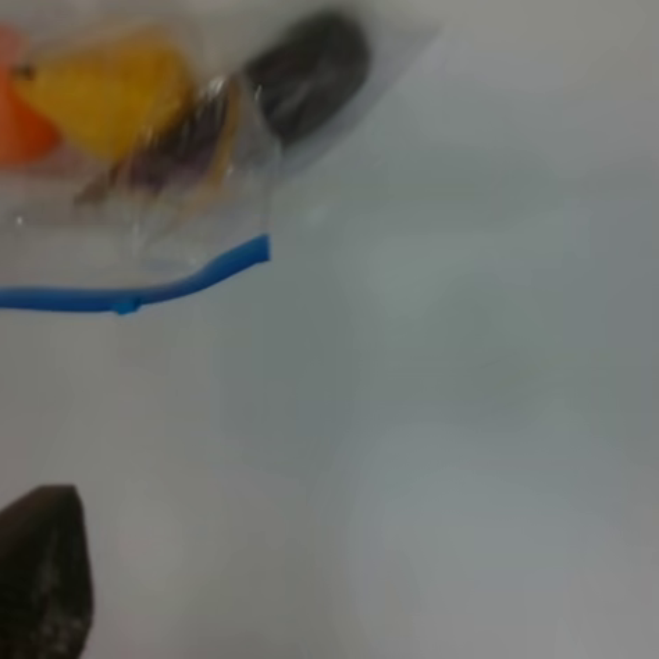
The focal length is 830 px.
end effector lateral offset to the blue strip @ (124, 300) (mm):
left 137
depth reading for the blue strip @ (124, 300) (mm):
435
